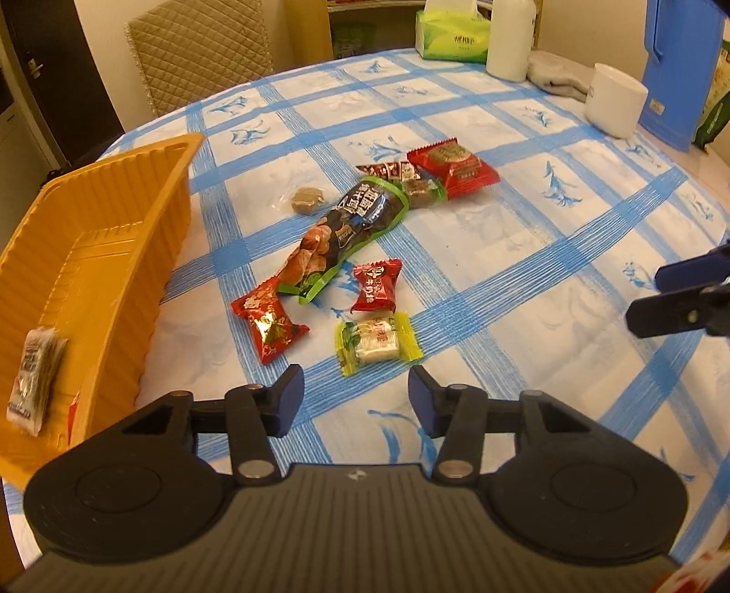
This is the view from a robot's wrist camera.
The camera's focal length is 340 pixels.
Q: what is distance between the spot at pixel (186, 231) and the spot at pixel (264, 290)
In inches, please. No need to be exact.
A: 4
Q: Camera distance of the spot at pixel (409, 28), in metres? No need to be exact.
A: 1.11
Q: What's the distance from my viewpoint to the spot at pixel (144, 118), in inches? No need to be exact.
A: 39
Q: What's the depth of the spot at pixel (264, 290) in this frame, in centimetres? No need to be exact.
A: 19
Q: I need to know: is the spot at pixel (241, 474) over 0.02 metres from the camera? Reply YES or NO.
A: YES
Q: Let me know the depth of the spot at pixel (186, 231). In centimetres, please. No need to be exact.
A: 25
